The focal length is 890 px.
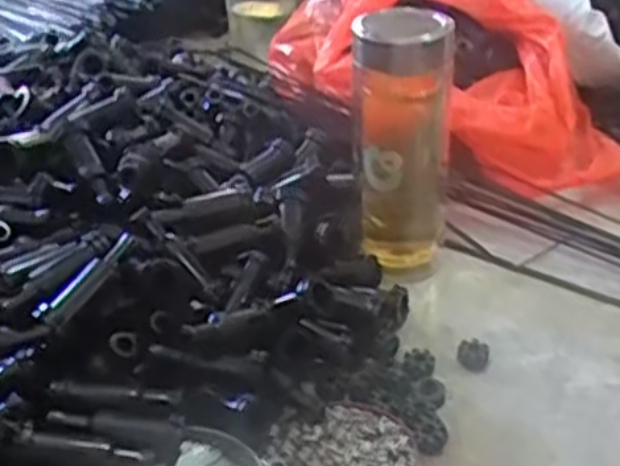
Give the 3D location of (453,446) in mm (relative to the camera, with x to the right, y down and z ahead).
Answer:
(77, 115, 471)

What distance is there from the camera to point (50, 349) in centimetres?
45.0

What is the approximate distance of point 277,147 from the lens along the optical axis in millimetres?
655

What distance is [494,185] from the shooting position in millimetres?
662

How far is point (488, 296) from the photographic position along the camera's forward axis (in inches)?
23.46

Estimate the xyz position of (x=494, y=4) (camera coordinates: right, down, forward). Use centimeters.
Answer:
(17.4, -21.6, 83.5)

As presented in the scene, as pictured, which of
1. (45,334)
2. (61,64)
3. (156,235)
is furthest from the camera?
(61,64)

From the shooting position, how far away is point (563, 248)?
0.629 m

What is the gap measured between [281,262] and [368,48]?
142 millimetres

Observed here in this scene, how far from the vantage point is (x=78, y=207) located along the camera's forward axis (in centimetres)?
54.4

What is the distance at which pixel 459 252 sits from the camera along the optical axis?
25.23 inches

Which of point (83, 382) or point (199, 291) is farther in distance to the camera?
point (199, 291)

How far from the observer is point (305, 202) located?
0.587 m

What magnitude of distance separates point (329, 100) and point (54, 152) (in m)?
0.260

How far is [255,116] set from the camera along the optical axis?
2.280 ft

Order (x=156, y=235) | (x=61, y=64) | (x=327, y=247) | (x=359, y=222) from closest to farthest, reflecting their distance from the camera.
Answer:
(x=156, y=235) < (x=327, y=247) < (x=359, y=222) < (x=61, y=64)

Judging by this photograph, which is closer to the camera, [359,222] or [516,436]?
[516,436]

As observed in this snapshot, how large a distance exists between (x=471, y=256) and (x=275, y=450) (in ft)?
0.789

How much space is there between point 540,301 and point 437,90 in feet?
0.530

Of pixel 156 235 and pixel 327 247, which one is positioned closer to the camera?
pixel 156 235

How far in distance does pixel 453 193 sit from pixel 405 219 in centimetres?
5.2

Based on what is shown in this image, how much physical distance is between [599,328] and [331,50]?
323mm

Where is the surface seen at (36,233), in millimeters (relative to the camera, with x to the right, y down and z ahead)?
(-151, 0, 504)
